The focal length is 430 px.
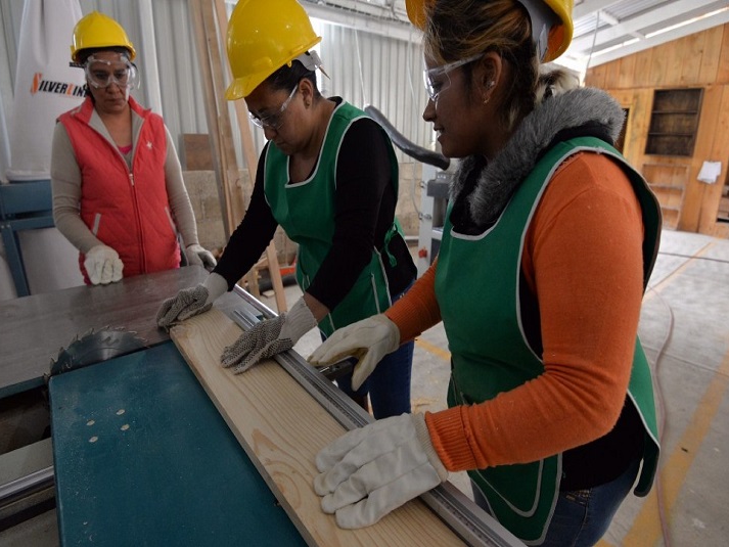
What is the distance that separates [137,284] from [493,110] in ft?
5.38

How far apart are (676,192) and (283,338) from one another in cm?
1008

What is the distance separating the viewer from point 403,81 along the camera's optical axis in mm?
6356

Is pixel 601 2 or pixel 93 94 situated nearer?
pixel 93 94

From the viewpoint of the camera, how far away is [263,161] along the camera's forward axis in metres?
1.64

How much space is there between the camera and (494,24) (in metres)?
0.75

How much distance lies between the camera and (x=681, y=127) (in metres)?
8.47

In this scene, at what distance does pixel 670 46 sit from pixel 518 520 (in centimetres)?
1020

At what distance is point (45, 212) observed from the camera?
115 inches

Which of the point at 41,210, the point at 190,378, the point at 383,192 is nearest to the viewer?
the point at 190,378

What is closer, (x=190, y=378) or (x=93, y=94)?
(x=190, y=378)

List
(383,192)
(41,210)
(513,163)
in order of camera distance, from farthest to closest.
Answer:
(41,210), (383,192), (513,163)

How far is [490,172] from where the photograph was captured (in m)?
0.81

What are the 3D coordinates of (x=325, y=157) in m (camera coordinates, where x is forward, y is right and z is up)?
(1.40, -0.13, 0.37)

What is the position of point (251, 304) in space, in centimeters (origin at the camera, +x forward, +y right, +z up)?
(163, -43, -12)

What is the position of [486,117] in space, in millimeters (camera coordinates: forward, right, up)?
(839, 235, 302)

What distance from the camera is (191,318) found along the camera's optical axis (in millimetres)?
1445

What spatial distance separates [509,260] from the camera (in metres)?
0.74

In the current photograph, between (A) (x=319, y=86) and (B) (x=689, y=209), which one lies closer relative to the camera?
(A) (x=319, y=86)

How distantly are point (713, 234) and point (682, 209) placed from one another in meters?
0.69

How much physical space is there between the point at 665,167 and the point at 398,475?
10.2m

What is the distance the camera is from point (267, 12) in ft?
4.19

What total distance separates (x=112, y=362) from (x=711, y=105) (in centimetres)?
1013
